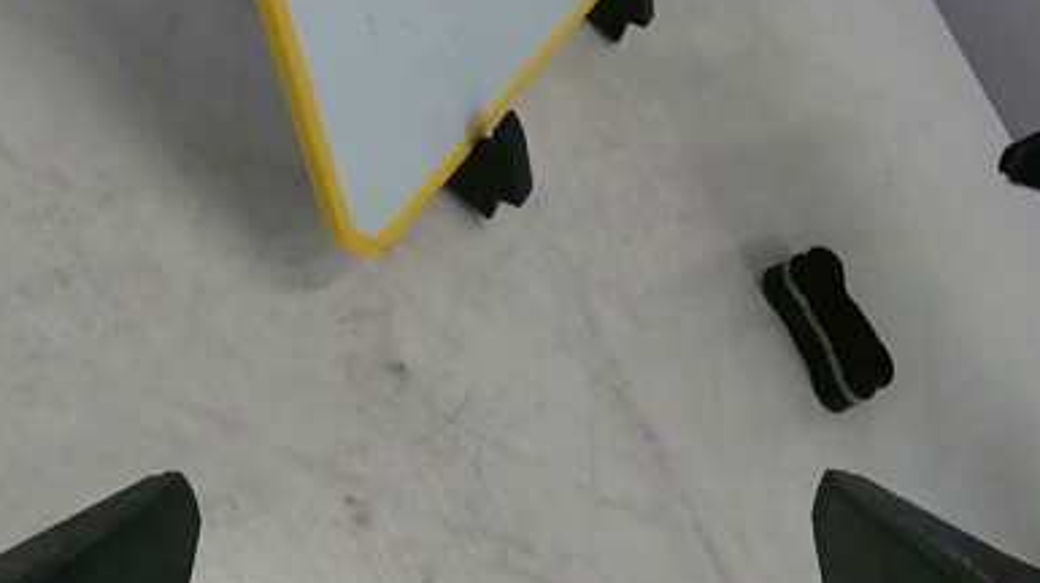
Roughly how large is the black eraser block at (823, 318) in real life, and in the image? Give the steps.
True size ≈ 6.9 cm
Opposite edges: (792, 259), (866, 399)
Size in the image = √((866 - 792)² + (399 - 259)²) = 158 px
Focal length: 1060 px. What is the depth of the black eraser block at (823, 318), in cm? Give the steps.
Depth = focal length × true size / size in the image = 1060 × 6.9 / 158 = 46.3 cm
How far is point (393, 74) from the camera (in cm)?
30.4
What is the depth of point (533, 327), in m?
0.374
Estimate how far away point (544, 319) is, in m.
0.378
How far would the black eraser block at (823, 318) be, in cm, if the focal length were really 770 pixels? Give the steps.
Depth = focal length × true size / size in the image = 770 × 6.9 / 158 = 33.6 cm
